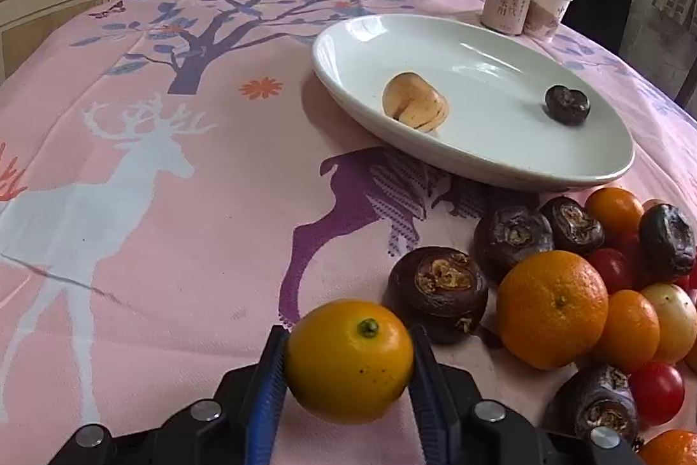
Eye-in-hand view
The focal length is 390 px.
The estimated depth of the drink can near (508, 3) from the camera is 447 millimetres.
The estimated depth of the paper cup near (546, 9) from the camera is 451 millimetres.
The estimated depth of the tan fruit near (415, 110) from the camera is 210 millimetres.
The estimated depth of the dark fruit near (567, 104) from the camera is 274 millimetres.
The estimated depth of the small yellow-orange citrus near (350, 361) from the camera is 94 millimetres.
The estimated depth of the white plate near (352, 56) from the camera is 291 millimetres.
